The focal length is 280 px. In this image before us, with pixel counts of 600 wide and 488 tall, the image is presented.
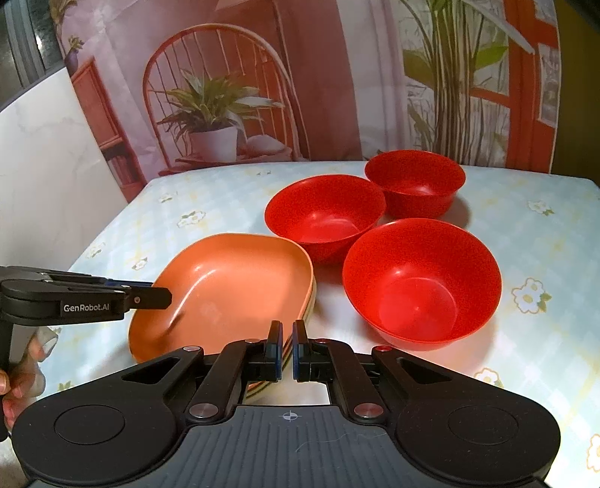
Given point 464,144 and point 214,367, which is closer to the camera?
point 214,367

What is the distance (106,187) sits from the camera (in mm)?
937

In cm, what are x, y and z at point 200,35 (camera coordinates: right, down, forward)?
(-17.9, -46.2, 41.0)

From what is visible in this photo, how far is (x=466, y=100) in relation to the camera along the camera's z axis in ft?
1.124

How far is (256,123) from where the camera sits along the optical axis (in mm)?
540

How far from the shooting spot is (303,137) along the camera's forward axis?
0.536 metres

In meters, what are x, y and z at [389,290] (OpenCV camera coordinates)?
(0.086, 0.024, 0.228)

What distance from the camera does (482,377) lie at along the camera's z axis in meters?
0.156

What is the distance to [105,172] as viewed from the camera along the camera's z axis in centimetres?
91.1

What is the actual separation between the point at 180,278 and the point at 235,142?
1.500 feet

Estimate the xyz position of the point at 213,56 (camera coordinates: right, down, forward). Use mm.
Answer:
(-153, -421, 445)

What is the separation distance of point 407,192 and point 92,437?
375 mm

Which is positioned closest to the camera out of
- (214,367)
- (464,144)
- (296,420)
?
(296,420)

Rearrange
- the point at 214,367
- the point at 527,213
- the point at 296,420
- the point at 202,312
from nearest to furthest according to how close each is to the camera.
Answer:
1. the point at 296,420
2. the point at 214,367
3. the point at 202,312
4. the point at 527,213

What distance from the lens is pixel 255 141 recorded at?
1.881ft

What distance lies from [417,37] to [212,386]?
0.512 m

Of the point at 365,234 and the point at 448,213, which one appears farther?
the point at 448,213

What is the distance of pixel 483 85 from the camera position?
12.09 inches

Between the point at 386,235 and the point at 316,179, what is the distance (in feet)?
0.390

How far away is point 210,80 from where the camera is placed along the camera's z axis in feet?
1.607

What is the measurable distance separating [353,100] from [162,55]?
44.3cm

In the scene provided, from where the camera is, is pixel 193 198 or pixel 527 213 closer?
pixel 527 213

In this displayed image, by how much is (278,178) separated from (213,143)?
27.2 centimetres
